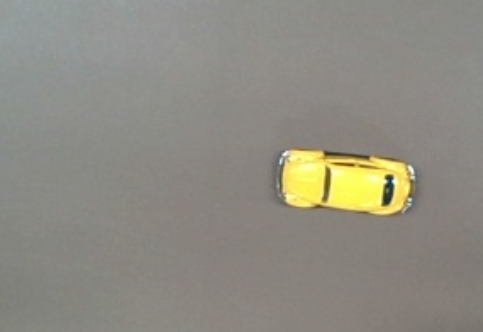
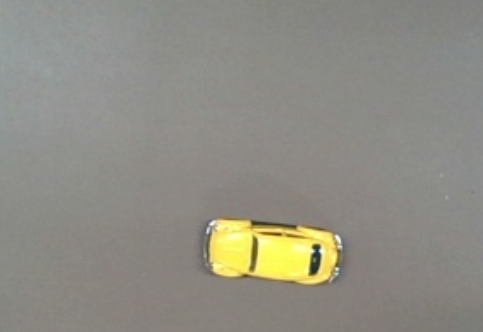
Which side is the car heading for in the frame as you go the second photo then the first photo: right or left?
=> Right
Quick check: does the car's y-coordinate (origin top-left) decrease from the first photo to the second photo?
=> No
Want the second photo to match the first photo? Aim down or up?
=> Down
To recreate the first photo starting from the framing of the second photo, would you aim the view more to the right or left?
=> Left
